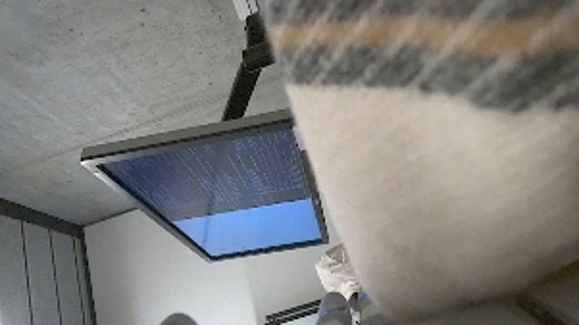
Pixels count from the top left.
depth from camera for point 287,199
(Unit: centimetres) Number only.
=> 89.0
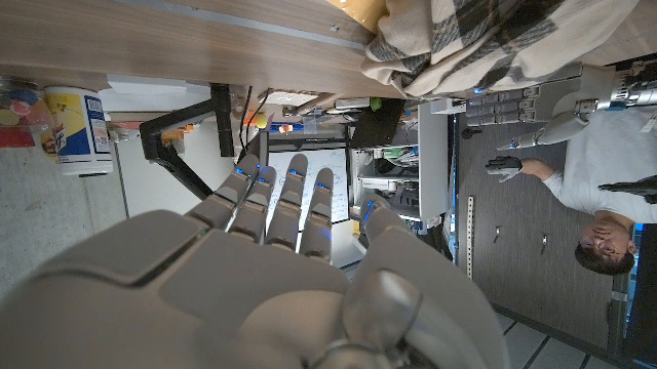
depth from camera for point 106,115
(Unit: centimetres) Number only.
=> 78.6
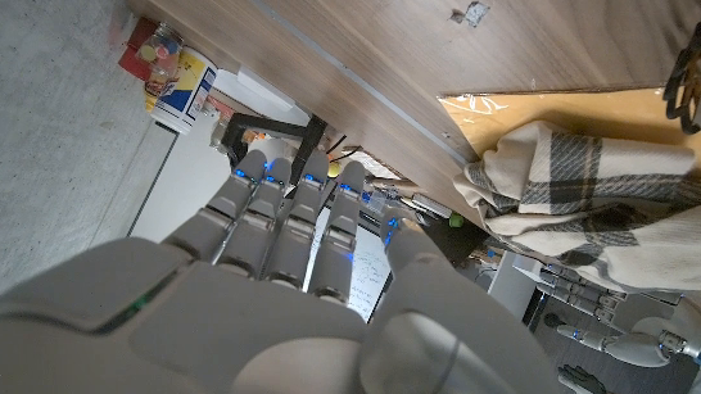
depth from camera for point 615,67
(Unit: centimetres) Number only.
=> 24.1
